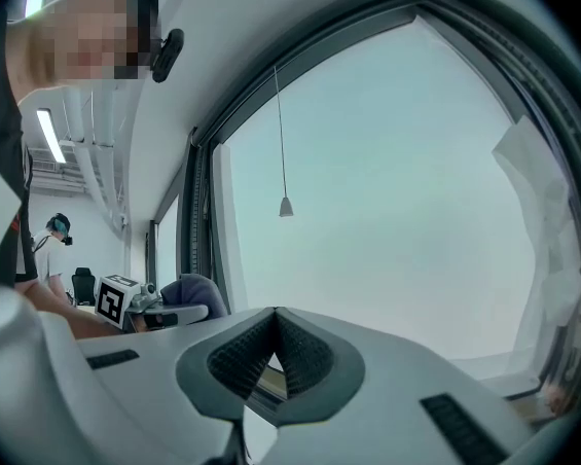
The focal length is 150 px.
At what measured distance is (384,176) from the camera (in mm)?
255

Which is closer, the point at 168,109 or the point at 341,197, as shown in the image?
the point at 341,197

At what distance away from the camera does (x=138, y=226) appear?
154.3cm

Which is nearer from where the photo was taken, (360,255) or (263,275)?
(360,255)

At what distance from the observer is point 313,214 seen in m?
0.346

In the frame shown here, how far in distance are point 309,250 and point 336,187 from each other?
0.150 meters

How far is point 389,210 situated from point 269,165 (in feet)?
1.058

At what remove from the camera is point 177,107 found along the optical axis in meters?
0.404

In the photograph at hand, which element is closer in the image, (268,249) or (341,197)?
(341,197)

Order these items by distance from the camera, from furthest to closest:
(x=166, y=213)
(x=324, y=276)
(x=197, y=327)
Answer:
(x=166, y=213) > (x=324, y=276) > (x=197, y=327)

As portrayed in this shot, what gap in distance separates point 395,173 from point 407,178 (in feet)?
0.077

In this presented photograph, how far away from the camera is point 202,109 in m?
0.453

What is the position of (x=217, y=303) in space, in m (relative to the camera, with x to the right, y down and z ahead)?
(-0.123, 0.122, 0.234)

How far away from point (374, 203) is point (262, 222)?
0.286 m

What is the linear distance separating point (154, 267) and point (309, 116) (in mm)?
2167

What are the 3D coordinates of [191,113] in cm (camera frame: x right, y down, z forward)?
(-37.9, -47.2, 45.6)

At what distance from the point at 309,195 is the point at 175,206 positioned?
1122 mm

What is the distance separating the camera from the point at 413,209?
0.742 feet

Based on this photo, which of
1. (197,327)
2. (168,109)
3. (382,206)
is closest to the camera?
(197,327)

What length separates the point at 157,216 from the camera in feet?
4.413

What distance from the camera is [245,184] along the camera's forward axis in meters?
0.474

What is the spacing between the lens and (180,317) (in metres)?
0.188

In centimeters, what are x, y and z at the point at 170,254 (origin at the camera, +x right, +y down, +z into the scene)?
(-94.4, 17.2, 101.9)
